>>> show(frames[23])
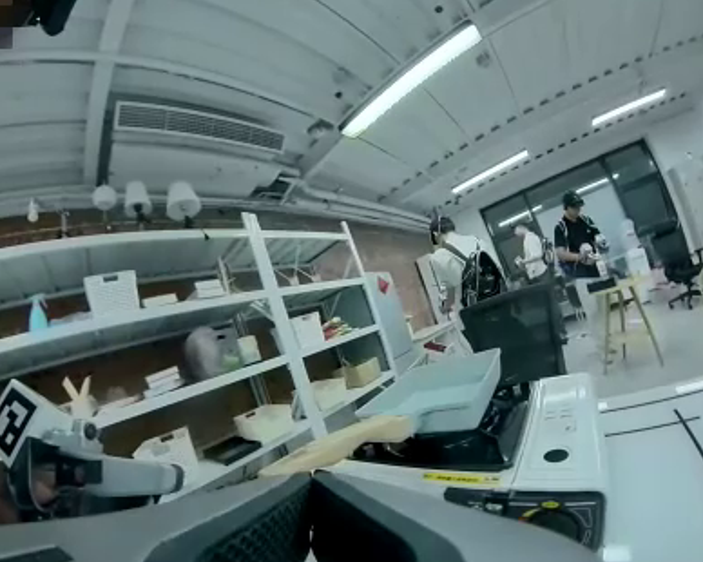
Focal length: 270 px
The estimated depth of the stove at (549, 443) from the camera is 0.7 ft.
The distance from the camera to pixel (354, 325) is 8.3 ft.
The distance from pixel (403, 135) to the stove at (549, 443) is 10.9 ft.
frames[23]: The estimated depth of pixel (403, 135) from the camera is 9.8 ft.
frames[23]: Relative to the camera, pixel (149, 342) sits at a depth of 4.9 ft.
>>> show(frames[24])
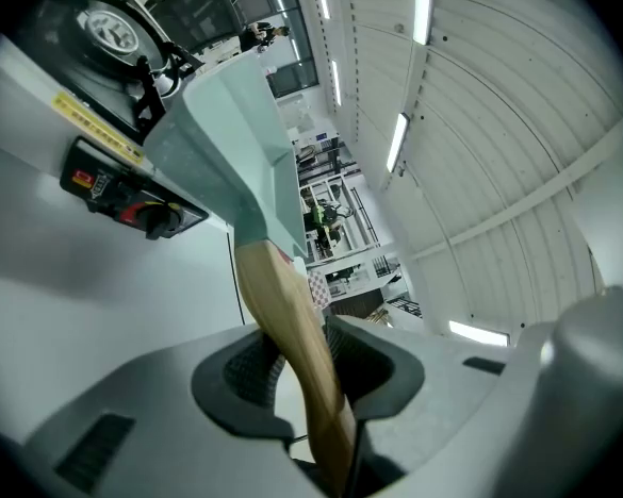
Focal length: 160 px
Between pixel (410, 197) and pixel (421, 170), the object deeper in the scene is pixel (410, 197).
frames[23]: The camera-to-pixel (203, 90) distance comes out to 5.3 ft.
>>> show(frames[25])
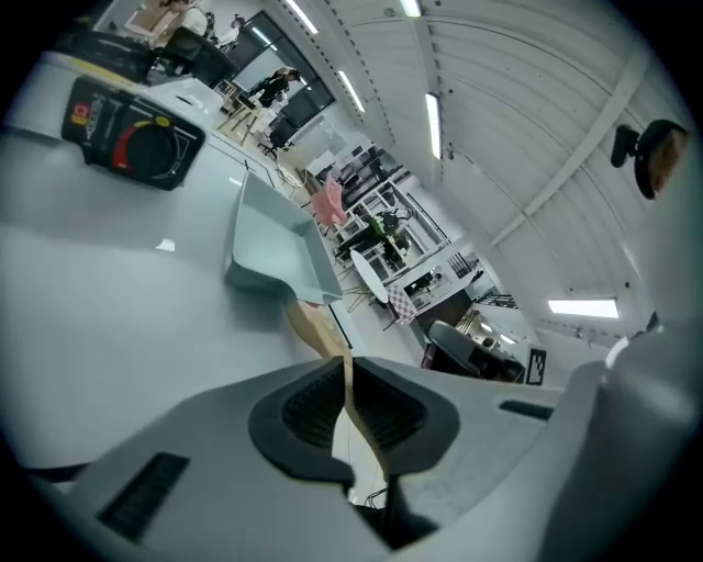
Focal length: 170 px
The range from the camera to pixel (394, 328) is 11.0 ft.
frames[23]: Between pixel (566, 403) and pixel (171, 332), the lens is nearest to pixel (566, 403).
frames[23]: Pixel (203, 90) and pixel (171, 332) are 5.5 ft apart.
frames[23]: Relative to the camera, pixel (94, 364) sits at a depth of 3.9 ft.
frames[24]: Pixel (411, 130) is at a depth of 6.5 ft.
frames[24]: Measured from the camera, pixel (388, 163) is 8.4 ft away.
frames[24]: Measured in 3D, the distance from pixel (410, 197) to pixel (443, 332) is 10.0 ft.
